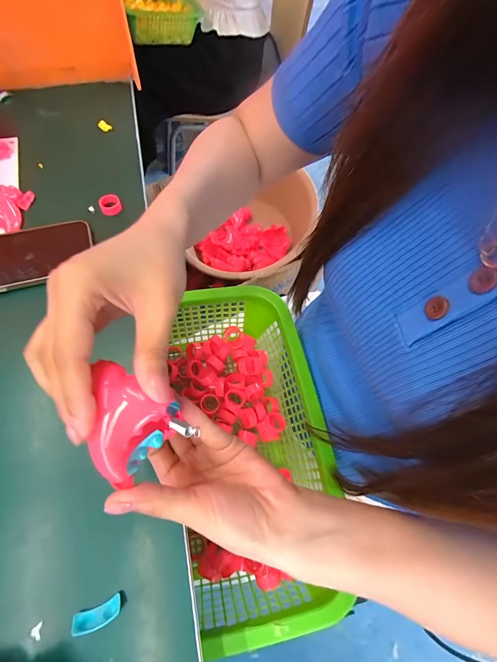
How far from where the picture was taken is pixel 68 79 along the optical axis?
0.530 meters

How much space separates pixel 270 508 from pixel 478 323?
0.159 metres

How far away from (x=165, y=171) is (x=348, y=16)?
1516mm

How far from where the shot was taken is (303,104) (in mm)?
271

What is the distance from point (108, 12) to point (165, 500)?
0.840 m

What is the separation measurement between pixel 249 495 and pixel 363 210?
19.4 cm

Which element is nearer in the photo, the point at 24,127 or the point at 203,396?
the point at 203,396

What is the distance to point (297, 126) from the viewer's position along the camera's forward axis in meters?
0.287

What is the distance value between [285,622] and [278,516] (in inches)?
5.73

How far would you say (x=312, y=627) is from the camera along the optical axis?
0.259 m

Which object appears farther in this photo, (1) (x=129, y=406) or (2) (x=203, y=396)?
(2) (x=203, y=396)

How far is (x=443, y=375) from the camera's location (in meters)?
0.176

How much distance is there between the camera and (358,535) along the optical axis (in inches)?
8.46

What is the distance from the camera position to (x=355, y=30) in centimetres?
21.7

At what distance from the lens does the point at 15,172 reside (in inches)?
17.92

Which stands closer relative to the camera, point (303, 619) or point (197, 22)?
point (303, 619)

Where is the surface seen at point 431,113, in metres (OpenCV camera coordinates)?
(0.083, -0.099, 0.156)

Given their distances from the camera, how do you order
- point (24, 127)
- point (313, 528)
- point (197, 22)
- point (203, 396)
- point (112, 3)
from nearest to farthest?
point (313, 528), point (203, 396), point (24, 127), point (112, 3), point (197, 22)

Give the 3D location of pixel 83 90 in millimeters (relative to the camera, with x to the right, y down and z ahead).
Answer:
(-277, -396, 514)

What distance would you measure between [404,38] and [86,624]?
1.219 feet

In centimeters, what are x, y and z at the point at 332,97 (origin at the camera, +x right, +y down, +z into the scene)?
(6.3, -17.8, 25.4)

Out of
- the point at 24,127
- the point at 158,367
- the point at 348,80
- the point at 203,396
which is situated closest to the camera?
the point at 158,367

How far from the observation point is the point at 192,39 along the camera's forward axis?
0.882 m
